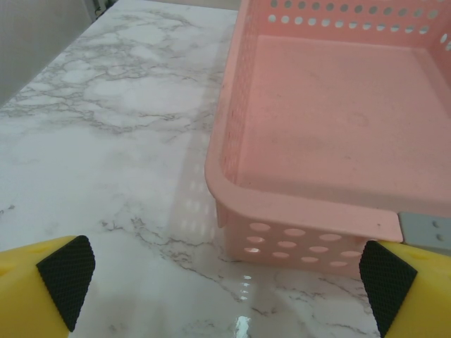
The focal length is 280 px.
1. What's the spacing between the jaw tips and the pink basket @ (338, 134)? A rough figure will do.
17 centimeters
